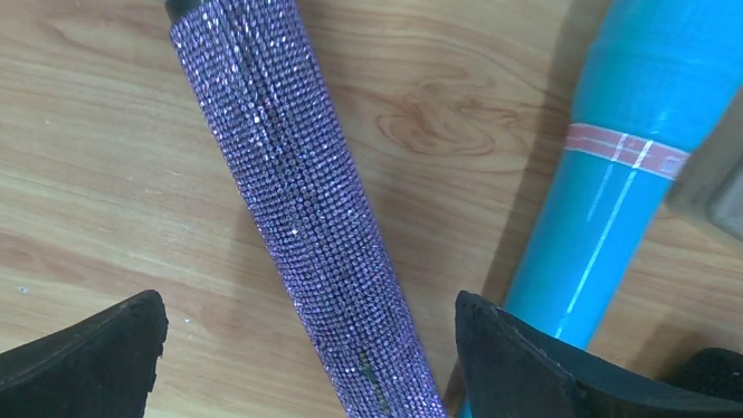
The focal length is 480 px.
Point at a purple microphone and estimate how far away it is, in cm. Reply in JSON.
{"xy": [238, 30], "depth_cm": 13.6}
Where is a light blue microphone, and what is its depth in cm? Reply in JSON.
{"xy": [672, 51], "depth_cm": 13.9}
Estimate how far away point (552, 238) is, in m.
0.166
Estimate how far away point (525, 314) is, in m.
0.173
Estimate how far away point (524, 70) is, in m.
0.177
